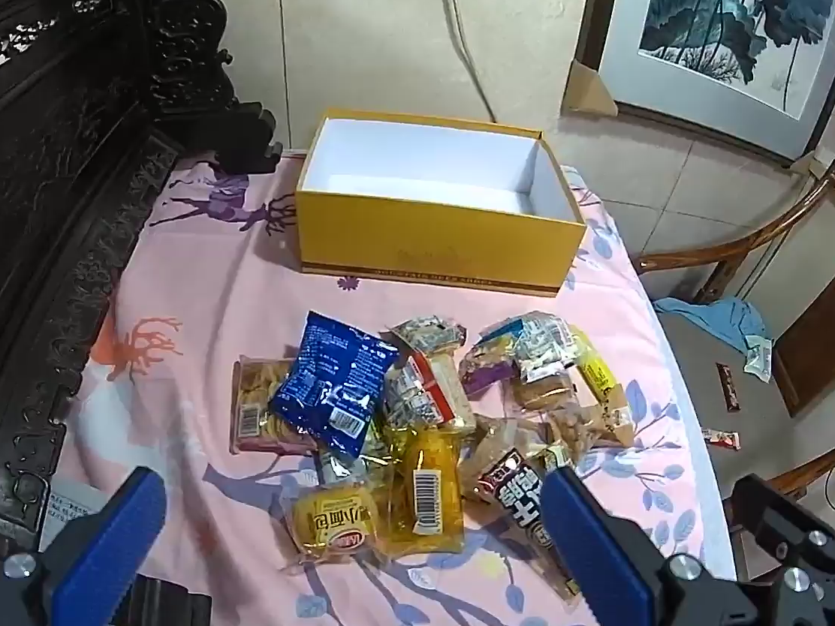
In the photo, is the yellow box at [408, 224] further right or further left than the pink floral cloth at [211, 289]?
Right.
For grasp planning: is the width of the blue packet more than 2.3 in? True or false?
True.
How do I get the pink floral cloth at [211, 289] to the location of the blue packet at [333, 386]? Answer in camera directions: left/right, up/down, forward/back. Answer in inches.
Right 6.1 in, down 4.1 in and back 5.6 in.
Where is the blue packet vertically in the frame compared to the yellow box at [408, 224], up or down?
Down.
